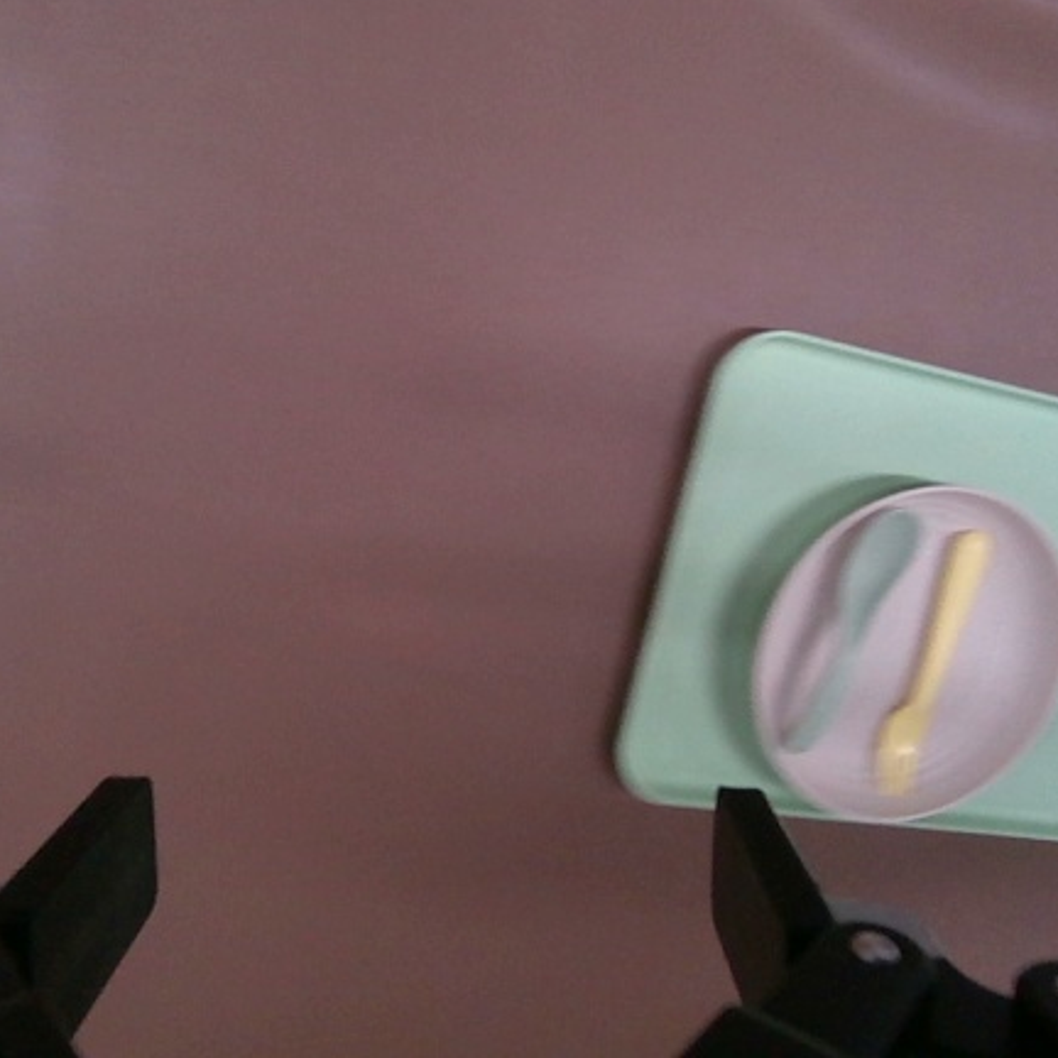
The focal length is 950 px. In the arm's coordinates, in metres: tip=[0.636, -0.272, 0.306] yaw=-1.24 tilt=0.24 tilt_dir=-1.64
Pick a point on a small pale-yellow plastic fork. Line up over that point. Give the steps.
Small pale-yellow plastic fork: pixel (904, 728)
Spot straight below the gripper: (334, 498)
Error right in the picture ≈ 0.310 m
Error up in the picture ≈ -0.147 m
Picture right, in the arm's axes = (cos(yaw), sin(yaw)) = (cos(-1.24), sin(-1.24)) = (0.325, -0.946)
Picture up, in the arm's axes = (-sin(yaw), cos(yaw)) = (0.946, 0.325)
Move = error right · picture right + error up · picture up = 0.310 · (0.325, -0.946) + (-0.147) · (0.946, 0.325) = (-0.038, -0.341) m
New position = tip + move = (0.636, -0.272) + (-0.038, -0.341) = (0.598, -0.613) m
Length of the move = √((-0.038)² + (-0.341)²) = 0.343 m
Lined up before the move (within 0.02 m)? 0.343 ≥ 0.02, so no
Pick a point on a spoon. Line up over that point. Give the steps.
Spoon: pixel (887, 542)
Spot straight below the gripper: (334, 498)
Error right in the picture ≈ 0.296 m
Error up in the picture ≈ -0.039 m
Picture right, in the arm's axes = (cos(yaw), sin(yaw)) = (cos(-1.24), sin(-1.24)) = (0.325, -0.946)
Picture up, in the arm's axes = (-sin(yaw), cos(yaw)) = (0.946, 0.325)
Move = error right · picture right + error up · picture up = 0.296 · (0.325, -0.946) + (-0.039) · (0.946, 0.325) = (0.059, -0.293) m
New position = tip + move = (0.636, -0.272) + (0.059, -0.293) = (0.695, -0.565) m
Length of the move = √(0.059² + (-0.293)²) = 0.299 m
Lined up before the move (within 0.02 m)? 0.299 ≥ 0.02, so no
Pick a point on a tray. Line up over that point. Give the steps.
Tray: pixel (816, 427)
Spot straight below the gripper: (334, 498)
Error right in the picture ≈ 0.257 m
Error up in the picture ≈ 0.025 m
Picture right, in the arm's axes = (cos(yaw), sin(yaw)) = (cos(-1.24), sin(-1.24)) = (0.325, -0.946)
Picture up, in the arm's axes = (-sin(yaw), cos(yaw)) = (0.946, 0.325)
Move = error right · picture right + error up · picture up = 0.257 · (0.325, -0.946) + 0.025 · (0.946, 0.325) = (0.107, -0.235) m
New position = tip + move = (0.636, -0.272) + (0.107, -0.235) = (0.743, -0.507) m
Length of the move = √(0.107² + (-0.235)²) = 0.258 m
Lined up before the move (within 0.02 m)? 0.258 ≥ 0.02, so no
